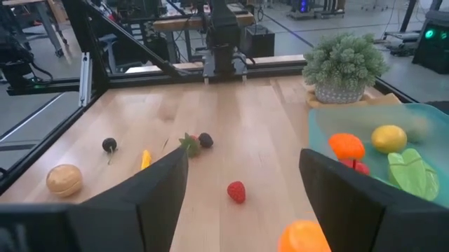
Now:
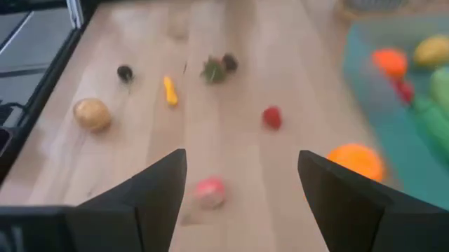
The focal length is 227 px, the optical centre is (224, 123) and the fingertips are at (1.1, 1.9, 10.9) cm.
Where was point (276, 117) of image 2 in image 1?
[239, 192]
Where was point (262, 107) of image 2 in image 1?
[229, 182]
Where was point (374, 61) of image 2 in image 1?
[333, 143]
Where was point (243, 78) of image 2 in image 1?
[217, 155]
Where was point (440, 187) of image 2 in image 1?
out of view
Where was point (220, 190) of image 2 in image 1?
out of view
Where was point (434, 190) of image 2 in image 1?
out of view
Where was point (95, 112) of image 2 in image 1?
[67, 177]
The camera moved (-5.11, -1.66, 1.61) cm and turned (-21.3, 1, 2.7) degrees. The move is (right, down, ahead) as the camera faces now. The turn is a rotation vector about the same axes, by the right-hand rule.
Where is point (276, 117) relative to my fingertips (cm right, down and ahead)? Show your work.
Match in image 1: (239, 192)
Lens distortion: small
Corrected for the turn = (239, 192) rotated by (21.3, -1, -2.7) degrees = (236, 105)
Disparity in x = 236 - 276 = -40 px
Pixels from centre = 236 - 224 = 12 px
Depth = (focal length * move right - pixels from centre * move ahead) / disparity = (227 * (-5.11) - 12 * 1.61) / (-40) = (-1159.97 - 19.32) / (-40) = -1179.29 / (-40) = 29.5 cm
Right of the camera = (x - centre x) * depth / focal length = (276 - 224) * 29.5 / 227 = 6.8 cm
Down from the camera = (y - centre y) * depth / focal length = (117 - 123) * 29.5 / 227 = -0.8 cm
Offset = (right, down, depth) - fingertips = (6.8, -0.8, 29.5) - (1.1, 1.9, 10.9) = (5.7, -2.7, 18.6) cm
Between the fingers? no
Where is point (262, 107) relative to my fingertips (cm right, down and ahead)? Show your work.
Match in image 1: (229, 182)
Lens distortion: small
Corrected for the turn = (229, 182) rotated by (21.3, -1, -2.7) degrees = (226, 96)
Disparity in x = 226 - 262 = -36 px
Pixels from centre = 226 - 224 = 2 px
Depth = (focal length * move right - pixels from centre * move ahead) / disparity = (227 * (-5.11) - 2 * 1.61) / (-36) = (-1159.97 - 3.22) / (-36) = -1163.19 / (-36) = 32.3 cm
Right of the camera = (x - centre x) * depth / focal length = (262 - 224) * 32.3 / 227 = 5.4 cm
Down from the camera = (y - centre y) * depth / focal length = (107 - 123) * 32.3 / 227 = -2.3 cm
Offset = (right, down, depth) - fingertips = (5.4, -2.3, 32.3) - (1.1, 1.9, 10.9) = (4.3, -4.2, 21.4) cm
Between the fingers? no
